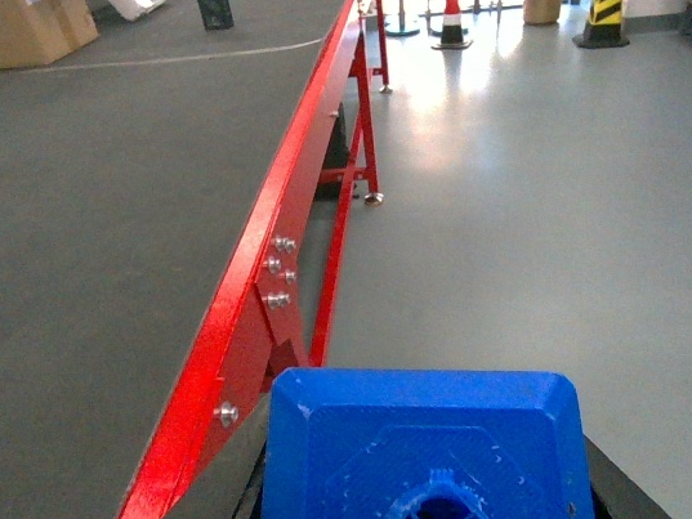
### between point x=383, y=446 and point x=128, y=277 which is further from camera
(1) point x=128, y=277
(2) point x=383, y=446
1

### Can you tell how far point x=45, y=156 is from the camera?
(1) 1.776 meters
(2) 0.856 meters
2

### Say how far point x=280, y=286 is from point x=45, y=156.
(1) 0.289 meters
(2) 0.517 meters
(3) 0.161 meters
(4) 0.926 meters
2

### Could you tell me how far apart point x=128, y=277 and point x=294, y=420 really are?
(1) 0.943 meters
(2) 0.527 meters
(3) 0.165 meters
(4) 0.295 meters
2

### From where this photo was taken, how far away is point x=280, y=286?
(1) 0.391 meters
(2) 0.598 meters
2

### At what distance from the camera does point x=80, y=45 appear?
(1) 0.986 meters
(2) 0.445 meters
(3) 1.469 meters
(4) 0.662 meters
3

